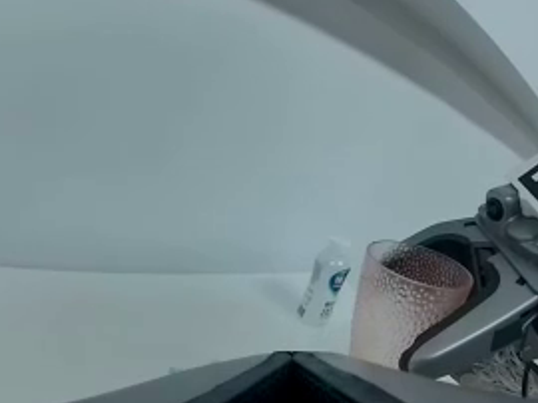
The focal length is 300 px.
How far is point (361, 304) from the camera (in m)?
0.191
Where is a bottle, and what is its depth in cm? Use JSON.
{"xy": [331, 282], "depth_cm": 54.8}
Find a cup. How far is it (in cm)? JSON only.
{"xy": [413, 302], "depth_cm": 16.4}
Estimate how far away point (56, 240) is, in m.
0.498
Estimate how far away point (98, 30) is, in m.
0.409
